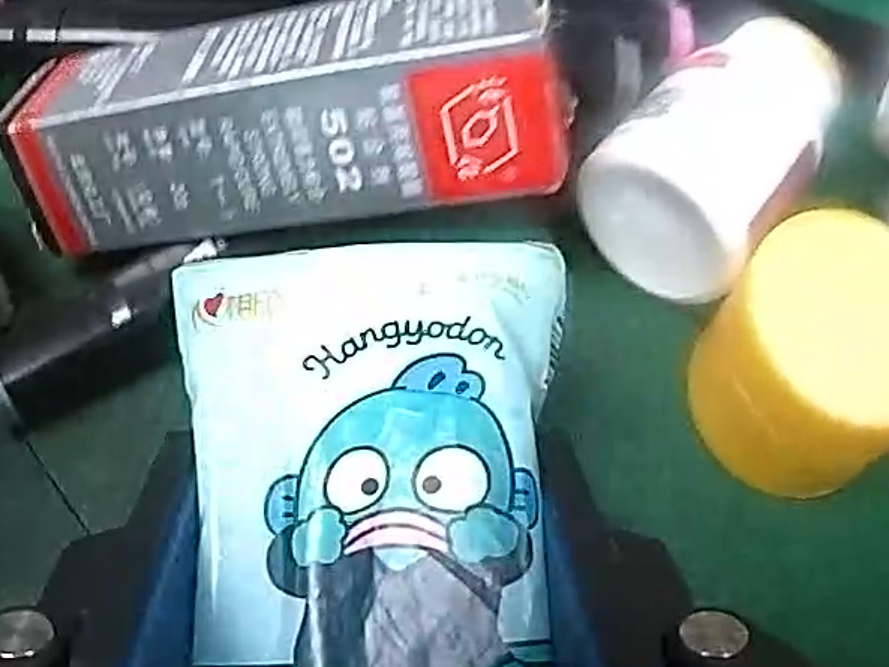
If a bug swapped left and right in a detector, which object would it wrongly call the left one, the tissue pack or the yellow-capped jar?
The yellow-capped jar

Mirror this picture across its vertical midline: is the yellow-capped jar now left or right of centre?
Left

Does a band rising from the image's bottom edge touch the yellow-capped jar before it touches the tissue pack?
No

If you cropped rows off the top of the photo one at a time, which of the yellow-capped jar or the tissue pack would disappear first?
The yellow-capped jar

